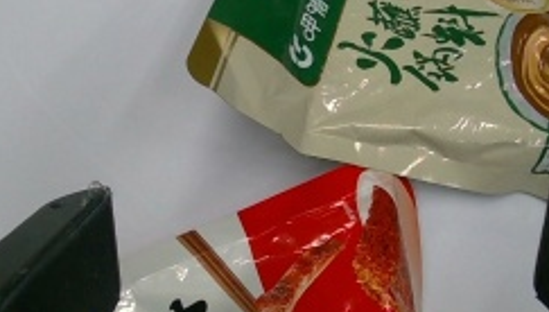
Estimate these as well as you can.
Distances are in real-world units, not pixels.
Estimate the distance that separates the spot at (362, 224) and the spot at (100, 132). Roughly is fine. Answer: 12 cm
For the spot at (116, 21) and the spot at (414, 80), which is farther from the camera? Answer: the spot at (116, 21)
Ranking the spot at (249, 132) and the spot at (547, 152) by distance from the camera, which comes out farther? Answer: the spot at (249, 132)
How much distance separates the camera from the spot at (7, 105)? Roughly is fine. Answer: 21 cm
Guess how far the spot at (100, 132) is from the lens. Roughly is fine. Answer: 21 cm
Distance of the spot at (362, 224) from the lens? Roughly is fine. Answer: 16 cm
